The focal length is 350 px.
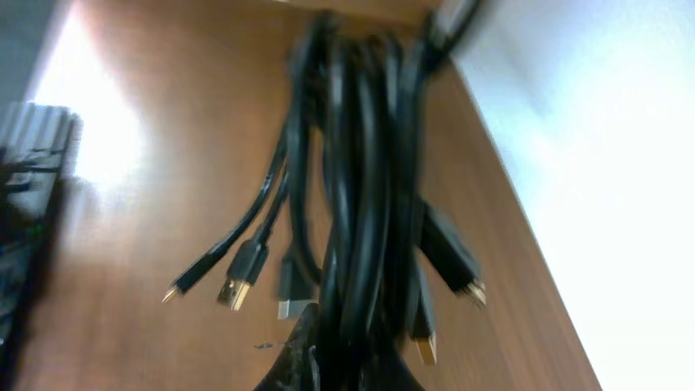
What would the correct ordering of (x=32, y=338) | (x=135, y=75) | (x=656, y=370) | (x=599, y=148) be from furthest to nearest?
(x=135, y=75), (x=599, y=148), (x=656, y=370), (x=32, y=338)

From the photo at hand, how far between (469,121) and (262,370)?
623mm

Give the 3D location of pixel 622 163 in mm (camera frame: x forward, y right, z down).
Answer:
(487, 389, -43)

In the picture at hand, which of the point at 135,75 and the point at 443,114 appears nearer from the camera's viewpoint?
the point at 135,75

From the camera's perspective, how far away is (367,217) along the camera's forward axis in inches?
3.14

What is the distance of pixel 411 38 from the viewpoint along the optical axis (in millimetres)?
871

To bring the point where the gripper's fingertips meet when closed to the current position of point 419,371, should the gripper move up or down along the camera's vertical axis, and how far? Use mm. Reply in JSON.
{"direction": "down", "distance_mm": 200}

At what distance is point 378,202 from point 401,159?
1.2 centimetres

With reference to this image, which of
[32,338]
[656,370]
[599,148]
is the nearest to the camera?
[32,338]

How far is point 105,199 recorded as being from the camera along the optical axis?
47.5 centimetres

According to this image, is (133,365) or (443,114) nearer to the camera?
(133,365)

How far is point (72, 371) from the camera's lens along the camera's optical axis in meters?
0.372

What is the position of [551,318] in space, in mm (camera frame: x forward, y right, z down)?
(557, 329, 198)

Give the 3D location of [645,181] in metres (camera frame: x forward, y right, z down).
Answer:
(0.461, 0.398, -0.017)

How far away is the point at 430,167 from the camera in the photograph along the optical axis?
659mm

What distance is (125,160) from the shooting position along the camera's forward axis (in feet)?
1.679

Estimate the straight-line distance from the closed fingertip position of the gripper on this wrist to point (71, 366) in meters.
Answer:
0.431

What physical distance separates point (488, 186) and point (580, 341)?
29.3 cm

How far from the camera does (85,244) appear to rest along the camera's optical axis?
439 mm

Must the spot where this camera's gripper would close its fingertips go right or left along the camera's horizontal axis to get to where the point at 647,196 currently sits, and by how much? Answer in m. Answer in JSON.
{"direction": "right", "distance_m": 0.399}

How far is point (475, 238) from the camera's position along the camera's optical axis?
1.970ft

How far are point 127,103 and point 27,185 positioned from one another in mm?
190

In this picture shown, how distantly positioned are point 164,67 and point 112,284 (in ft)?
1.275

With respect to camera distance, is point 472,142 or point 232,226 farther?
point 472,142

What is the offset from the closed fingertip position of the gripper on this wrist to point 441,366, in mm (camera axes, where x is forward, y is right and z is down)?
(379, 131, 198)

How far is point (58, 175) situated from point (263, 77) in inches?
14.27

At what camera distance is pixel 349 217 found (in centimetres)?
8.2
